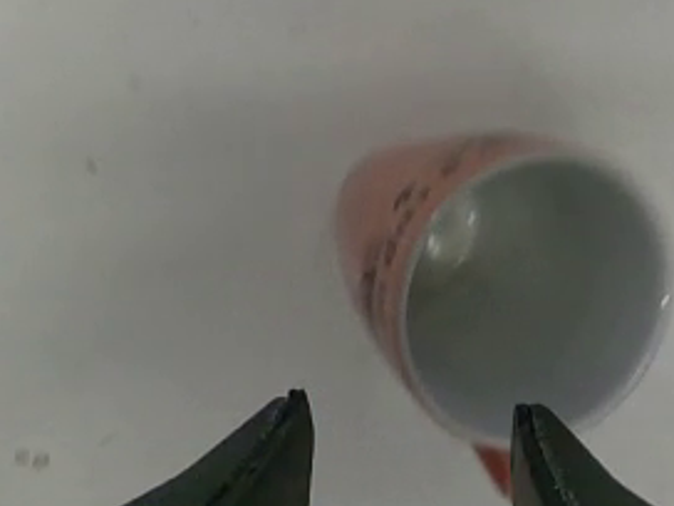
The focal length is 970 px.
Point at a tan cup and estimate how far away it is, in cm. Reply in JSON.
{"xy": [504, 256], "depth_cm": 28.3}
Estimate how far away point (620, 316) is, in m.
0.232
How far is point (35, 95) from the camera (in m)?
0.244
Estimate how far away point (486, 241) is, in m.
0.295
